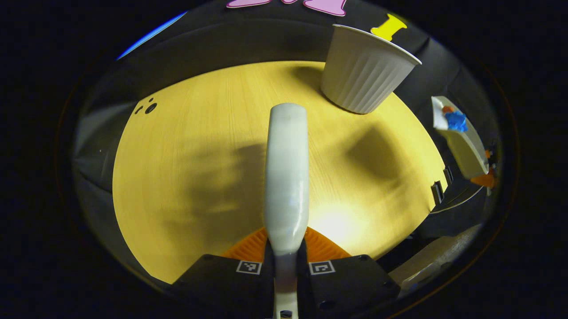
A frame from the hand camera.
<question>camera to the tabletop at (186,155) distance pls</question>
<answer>7.1in.</answer>
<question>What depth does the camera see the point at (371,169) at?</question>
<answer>8.0in.</answer>
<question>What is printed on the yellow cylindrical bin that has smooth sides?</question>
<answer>The bin is not yellow and smooth; it is whitish with ribbed sides.</answer>
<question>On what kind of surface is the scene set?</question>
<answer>A light, wood-grained tabletop</answer>
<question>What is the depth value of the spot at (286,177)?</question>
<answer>3.8in.</answer>
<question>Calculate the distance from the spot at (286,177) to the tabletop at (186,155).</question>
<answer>6.9in.</answer>
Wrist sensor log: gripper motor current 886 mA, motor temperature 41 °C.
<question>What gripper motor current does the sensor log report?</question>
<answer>The log reports a gripper motor current of 886 mA.</answer>
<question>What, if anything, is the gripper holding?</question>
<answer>The gripper appears to be holding a long, pale object with a rounded end.</answer>
